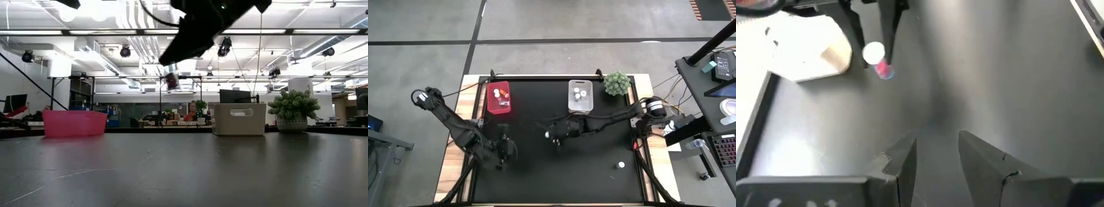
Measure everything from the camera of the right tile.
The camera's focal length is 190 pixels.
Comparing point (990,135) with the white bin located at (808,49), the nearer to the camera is point (990,135).
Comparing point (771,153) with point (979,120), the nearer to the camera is point (979,120).
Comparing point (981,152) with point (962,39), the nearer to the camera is point (981,152).
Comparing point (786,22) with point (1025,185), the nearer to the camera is point (1025,185).
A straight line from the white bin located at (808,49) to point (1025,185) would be 51 cm long.
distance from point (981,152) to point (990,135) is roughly 23 cm
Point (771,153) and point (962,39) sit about 48 cm from each other.
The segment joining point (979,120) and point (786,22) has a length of 51 cm.
